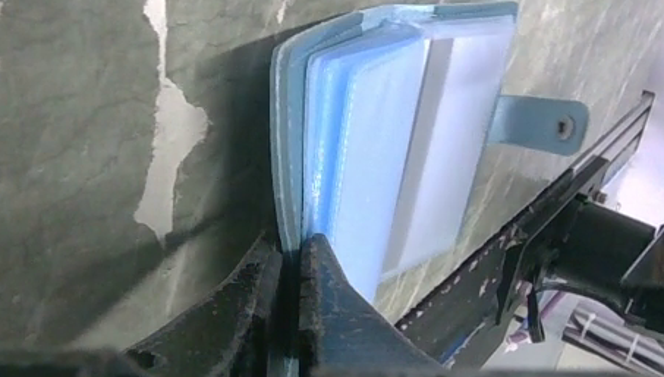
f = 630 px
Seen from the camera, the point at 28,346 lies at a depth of 5.0 inches.
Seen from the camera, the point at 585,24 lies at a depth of 14.4 inches.
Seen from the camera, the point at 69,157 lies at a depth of 4.6 inches.
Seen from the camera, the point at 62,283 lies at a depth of 5.0 inches.
